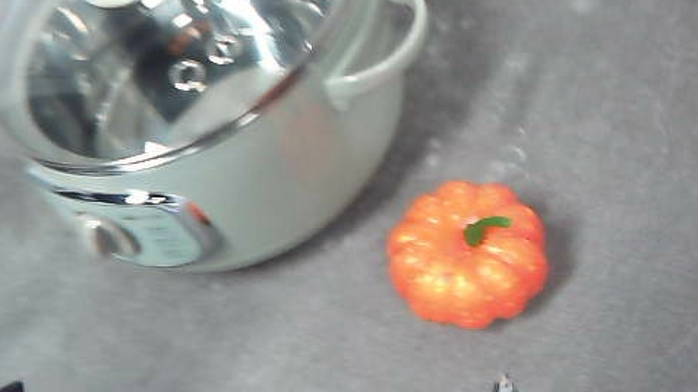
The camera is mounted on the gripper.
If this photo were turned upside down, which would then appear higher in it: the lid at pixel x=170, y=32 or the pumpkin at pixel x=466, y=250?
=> The pumpkin.
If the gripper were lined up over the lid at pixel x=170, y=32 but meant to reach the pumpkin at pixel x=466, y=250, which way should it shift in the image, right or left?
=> Right.
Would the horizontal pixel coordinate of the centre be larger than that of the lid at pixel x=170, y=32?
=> Yes.
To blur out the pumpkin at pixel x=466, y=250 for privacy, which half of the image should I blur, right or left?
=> Right.
